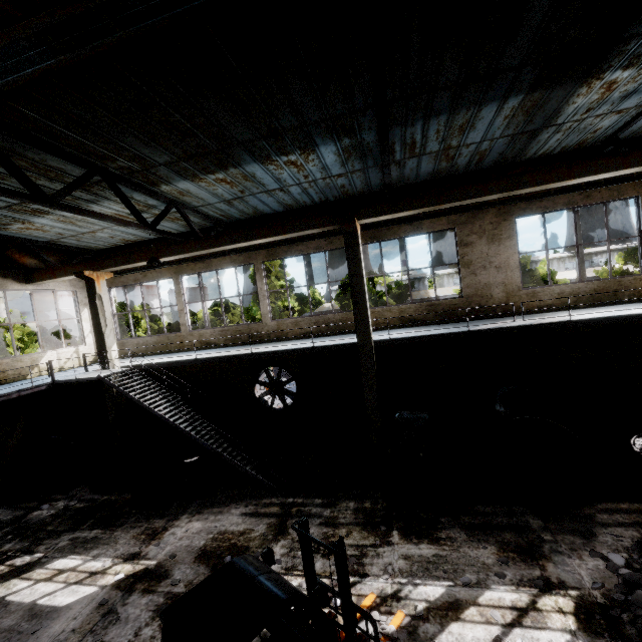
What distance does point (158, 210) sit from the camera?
37.9ft

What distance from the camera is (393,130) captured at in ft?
27.0

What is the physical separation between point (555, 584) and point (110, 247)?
1915 cm

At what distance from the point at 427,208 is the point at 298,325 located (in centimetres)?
687

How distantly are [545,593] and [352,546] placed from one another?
3588 mm

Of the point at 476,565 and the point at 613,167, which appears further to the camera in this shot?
the point at 613,167

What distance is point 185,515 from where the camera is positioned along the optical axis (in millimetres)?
9188

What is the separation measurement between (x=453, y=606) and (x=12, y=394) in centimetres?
1300

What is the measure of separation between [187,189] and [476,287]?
10589 mm

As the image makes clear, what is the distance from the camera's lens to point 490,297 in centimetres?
1188

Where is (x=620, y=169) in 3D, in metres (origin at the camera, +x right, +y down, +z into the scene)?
(7.59, -3.85, 8.14)

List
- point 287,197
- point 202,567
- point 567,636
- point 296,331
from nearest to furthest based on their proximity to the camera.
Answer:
point 567,636 → point 202,567 → point 287,197 → point 296,331

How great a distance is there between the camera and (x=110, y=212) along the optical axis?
1116cm

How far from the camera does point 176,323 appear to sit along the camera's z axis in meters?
59.3

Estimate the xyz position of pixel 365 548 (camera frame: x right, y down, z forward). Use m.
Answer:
(0.99, 5.02, 7.09)

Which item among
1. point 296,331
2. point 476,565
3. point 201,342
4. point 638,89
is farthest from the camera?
point 201,342

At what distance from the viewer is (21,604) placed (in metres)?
6.82

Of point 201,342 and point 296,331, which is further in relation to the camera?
point 201,342

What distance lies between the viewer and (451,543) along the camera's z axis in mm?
6910

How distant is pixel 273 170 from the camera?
31.3 ft

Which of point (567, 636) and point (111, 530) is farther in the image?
point (111, 530)

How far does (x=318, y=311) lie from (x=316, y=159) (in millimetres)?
26233

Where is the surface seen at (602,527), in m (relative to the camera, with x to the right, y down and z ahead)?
(5.96, 4.36, 6.80)
